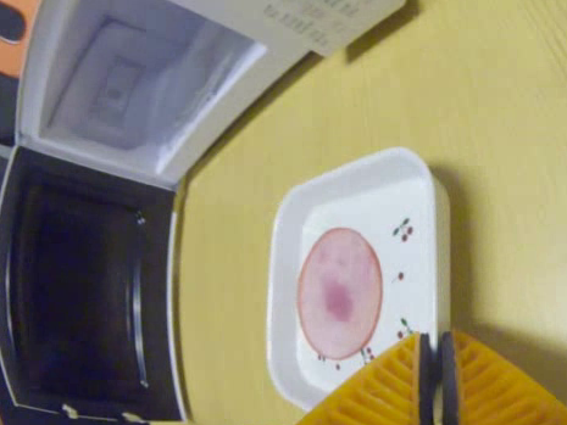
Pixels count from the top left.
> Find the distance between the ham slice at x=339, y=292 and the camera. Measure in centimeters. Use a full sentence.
The ham slice at x=339, y=292 sits 21.8 centimeters from the camera.
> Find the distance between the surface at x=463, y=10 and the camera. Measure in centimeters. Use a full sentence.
The surface at x=463, y=10 sits 19.5 centimeters from the camera.
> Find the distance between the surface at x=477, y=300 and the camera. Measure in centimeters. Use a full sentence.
The surface at x=477, y=300 sits 15.6 centimeters from the camera.
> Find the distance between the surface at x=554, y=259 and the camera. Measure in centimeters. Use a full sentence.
The surface at x=554, y=259 sits 12.9 centimeters from the camera.
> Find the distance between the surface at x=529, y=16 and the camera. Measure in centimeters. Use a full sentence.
The surface at x=529, y=16 sits 15.4 centimeters from the camera.
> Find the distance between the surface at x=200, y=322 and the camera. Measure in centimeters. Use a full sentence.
The surface at x=200, y=322 sits 42.0 centimeters from the camera.
